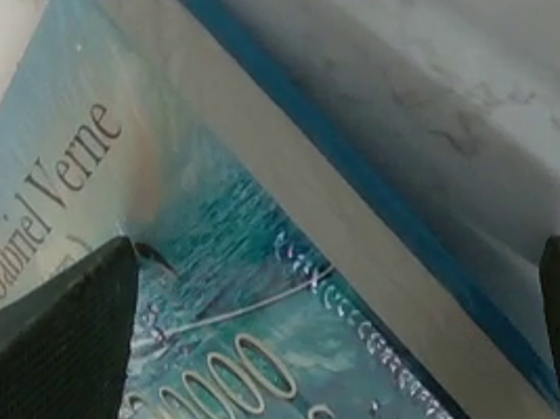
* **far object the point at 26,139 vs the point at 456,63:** point at 26,139
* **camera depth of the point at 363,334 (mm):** 138
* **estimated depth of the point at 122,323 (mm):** 143
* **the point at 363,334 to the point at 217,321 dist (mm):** 32
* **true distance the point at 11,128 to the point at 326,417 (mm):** 85
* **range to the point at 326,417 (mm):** 154
